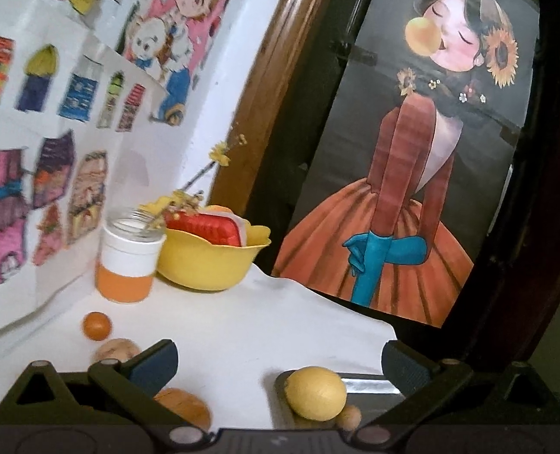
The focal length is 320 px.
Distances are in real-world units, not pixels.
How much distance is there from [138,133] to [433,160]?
0.76 m

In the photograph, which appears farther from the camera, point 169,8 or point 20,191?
point 169,8

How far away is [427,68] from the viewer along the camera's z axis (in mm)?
766

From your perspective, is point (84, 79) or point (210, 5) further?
point (210, 5)

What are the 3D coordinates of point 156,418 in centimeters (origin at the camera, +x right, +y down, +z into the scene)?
(-2.9, 4.3, 5.9)

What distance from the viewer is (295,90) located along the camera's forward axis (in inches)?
30.58

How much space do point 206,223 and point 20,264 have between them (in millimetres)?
289

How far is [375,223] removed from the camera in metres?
0.85

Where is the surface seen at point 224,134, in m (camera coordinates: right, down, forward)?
(-0.108, -0.186, 0.611)

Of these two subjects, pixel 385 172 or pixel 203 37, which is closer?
pixel 203 37

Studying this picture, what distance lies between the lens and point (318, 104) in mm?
794

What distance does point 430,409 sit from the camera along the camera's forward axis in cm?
6.2

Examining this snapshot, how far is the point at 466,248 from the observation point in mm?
868

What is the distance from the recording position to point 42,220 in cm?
22.9

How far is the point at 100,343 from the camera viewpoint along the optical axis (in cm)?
28.1

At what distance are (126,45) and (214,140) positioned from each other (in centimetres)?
33.9

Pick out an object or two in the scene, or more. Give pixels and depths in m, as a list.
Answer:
- yellow oval lemon (316, 393): 0.271 m
- small tan round nut (349, 417): 0.274 m
- white-covered bench (277, 316): 0.490 m
- shiny metal tray (367, 387): 0.351 m
- small orange round fruit (97, 325): 0.282 m

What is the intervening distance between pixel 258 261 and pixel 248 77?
0.50 m
